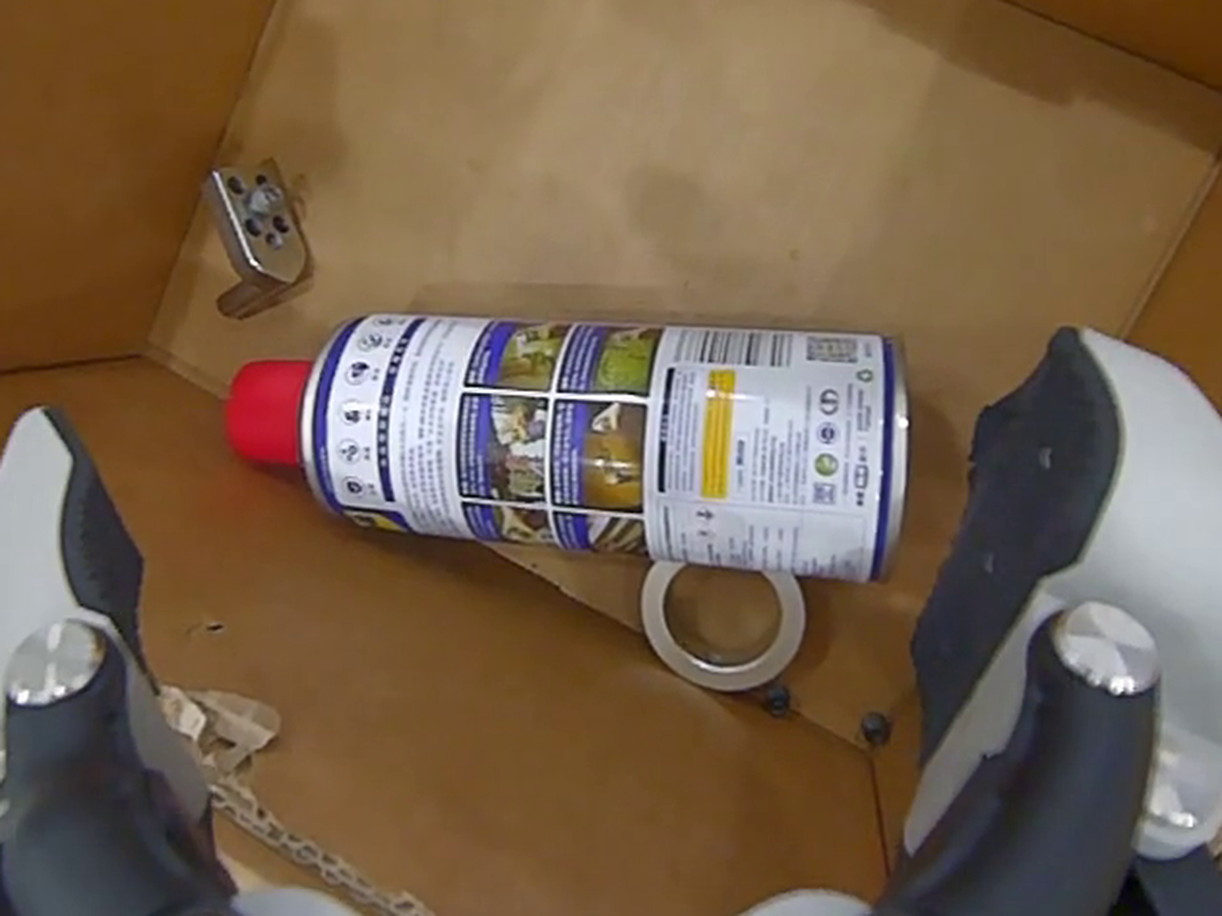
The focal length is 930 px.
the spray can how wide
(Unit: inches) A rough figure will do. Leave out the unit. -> 2
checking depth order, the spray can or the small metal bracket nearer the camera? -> spray can
